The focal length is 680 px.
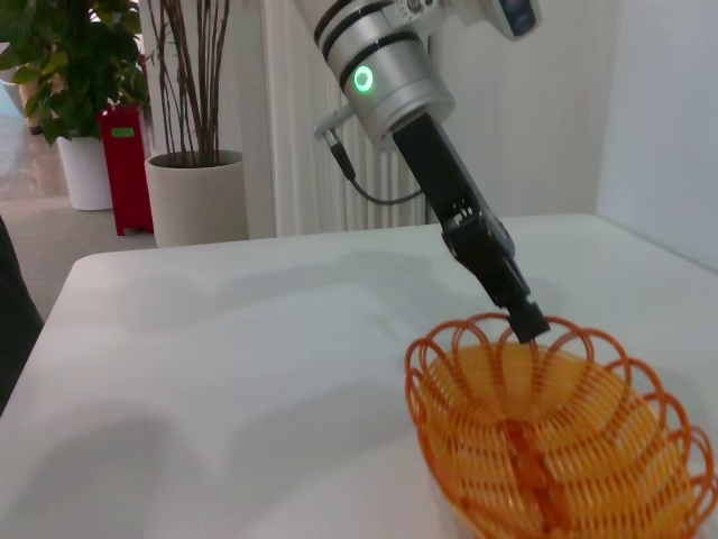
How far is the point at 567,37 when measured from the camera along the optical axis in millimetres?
1091

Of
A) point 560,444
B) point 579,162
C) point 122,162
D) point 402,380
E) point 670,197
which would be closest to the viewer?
point 560,444

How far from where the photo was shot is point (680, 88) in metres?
0.651

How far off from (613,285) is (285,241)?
329 mm

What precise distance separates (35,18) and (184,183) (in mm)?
1517

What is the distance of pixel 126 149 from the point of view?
3.172 metres

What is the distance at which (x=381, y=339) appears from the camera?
0.494 metres

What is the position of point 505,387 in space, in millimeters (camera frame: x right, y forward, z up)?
(77, 377, -65)

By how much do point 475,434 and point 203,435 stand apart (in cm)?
15.2

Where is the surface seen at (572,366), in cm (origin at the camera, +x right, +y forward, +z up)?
(11.4, 37.6, -5.3)

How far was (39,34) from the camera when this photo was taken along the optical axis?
313.8cm

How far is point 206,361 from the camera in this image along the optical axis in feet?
1.538

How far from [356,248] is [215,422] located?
328mm

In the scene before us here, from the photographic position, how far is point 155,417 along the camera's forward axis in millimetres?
404

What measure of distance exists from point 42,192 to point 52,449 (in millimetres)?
4014

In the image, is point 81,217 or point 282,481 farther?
point 81,217

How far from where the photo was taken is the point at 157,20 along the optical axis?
2.555 m

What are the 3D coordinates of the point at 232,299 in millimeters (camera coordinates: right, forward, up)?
(-113, 574, -24)

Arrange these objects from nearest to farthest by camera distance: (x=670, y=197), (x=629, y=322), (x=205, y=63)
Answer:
(x=629, y=322) < (x=670, y=197) < (x=205, y=63)

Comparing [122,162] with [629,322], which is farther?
[122,162]

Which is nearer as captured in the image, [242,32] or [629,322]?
[629,322]

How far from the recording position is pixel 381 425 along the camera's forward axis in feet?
1.283

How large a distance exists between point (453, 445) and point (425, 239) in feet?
1.299
